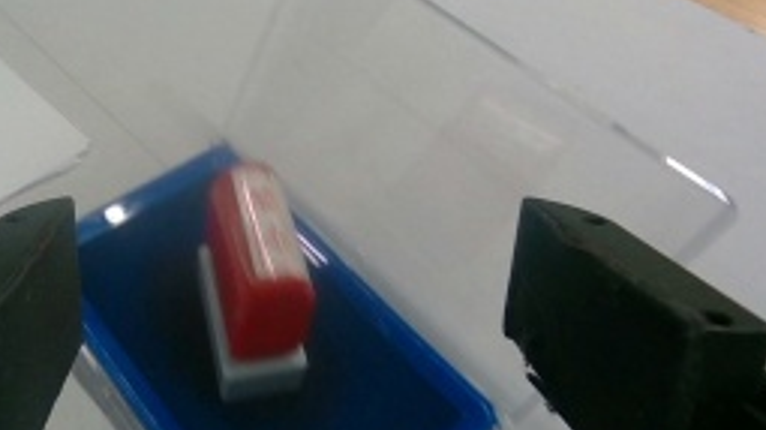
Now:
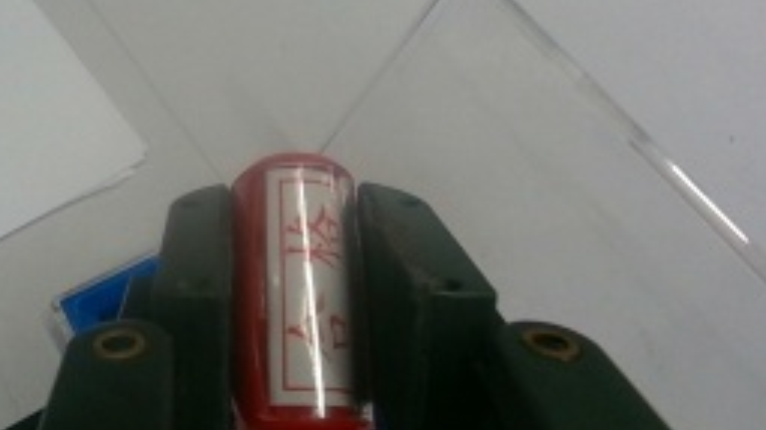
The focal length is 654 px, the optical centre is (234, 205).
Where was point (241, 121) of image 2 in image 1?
[170, 114]
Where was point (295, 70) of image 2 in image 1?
[212, 73]
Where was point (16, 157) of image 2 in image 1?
out of view
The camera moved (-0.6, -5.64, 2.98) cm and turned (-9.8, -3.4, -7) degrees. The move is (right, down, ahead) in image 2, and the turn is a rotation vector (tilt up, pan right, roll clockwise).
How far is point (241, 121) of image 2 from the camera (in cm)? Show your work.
Same point in image 1: (170, 114)
Lens distortion: small
Corrected for the turn = (170, 114) rotated by (9.8, 3.4, 7) degrees = (226, -8)
Disparity in y = -8 - 121 = -129 px
Pixels from centre = -8 - 205 = -213 px
Depth = (focal length * move down - pixels from centre * move ahead) / disparity = (654 * (-5.64) - (-213) * 2.98) / (-129) = (-3688.56 - (-634.74)) / (-129) = -3053.82 / (-129) = 23.7 cm
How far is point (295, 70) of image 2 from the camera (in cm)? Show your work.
Same point in image 1: (212, 73)
Lens distortion: small
Corrected for the turn = (212, 73) rotated by (9.8, 3.4, 7) degrees = (275, -48)
Disparity in y = -48 - 70 = -118 px
Pixels from centre = -48 - 205 = -253 px
Depth = (focal length * move down - pixels from centre * move ahead) / disparity = (654 * (-5.64) - (-253) * 2.98) / (-118) = (-3688.56 - (-753.94)) / (-118) = -2934.62 / (-118) = 24.9 cm
